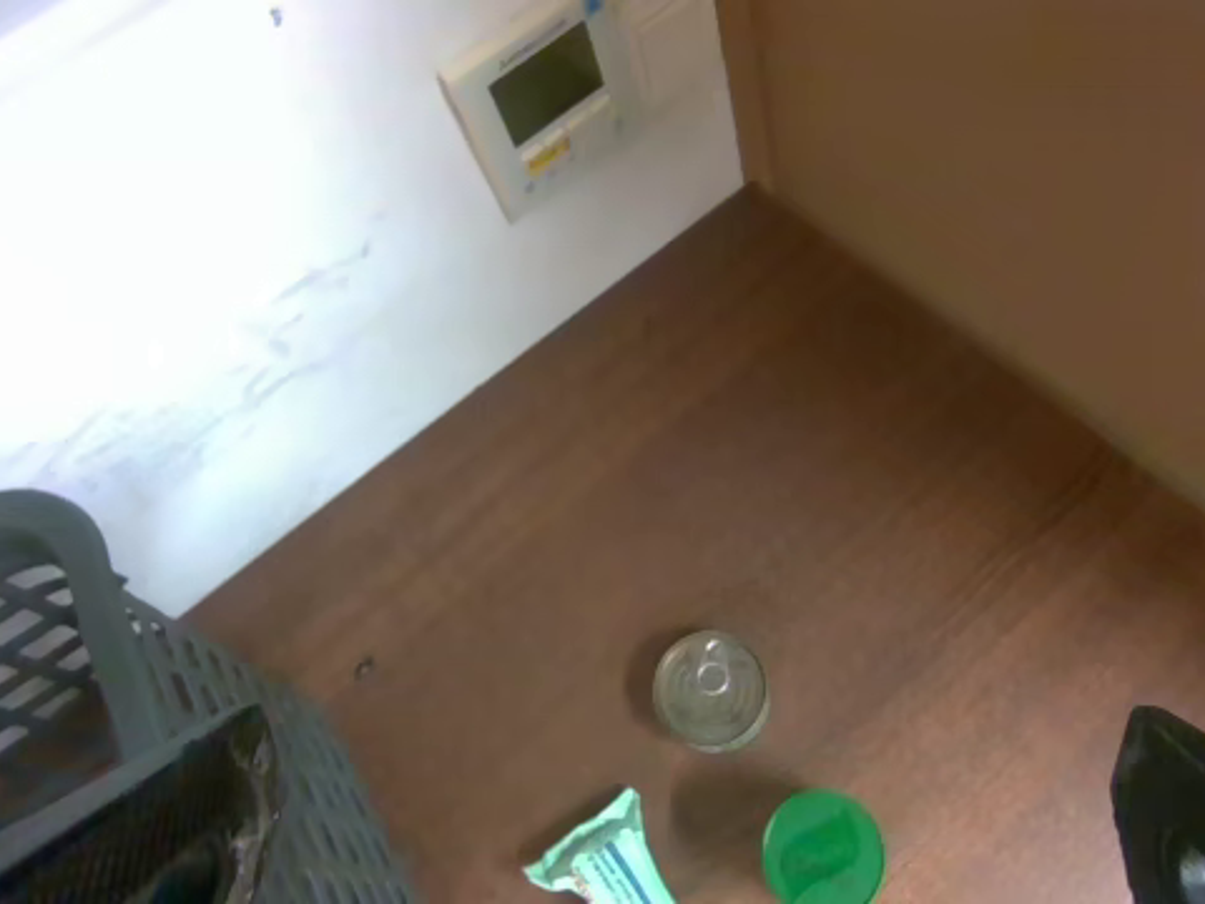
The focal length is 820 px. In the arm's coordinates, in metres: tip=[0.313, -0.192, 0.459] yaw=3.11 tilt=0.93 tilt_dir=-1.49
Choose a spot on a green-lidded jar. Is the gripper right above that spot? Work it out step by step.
Green-lidded jar: pixel (824, 857)
Where the gripper would land: (807, 859)
Error right in the picture: about 0.009 m
Error up in the picture: about 0.000 m
Picture right, in the arm's axes = (cos(yaw), sin(yaw)) = (cos(3.11), sin(3.11)) = (-1.000, 0.032)
Picture up, in the arm's axes = (-sin(yaw), cos(yaw)) = (-0.032, -1.000)
Move = error right * picture right + error up * picture up = 0.009 * (-1.000, 0.032) + 0.000 * (-0.032, -1.000) = (-0.009, 0.000) m
New position = tip + move = (0.313, -0.192) + (-0.009, 0.000) = (0.304, -0.192) m
Length of the move = sqrt((-0.009)^2 + 0.000^2) = 0.009 m
Lined up (within 0.02 m)? 0.009 < 0.02, so yes
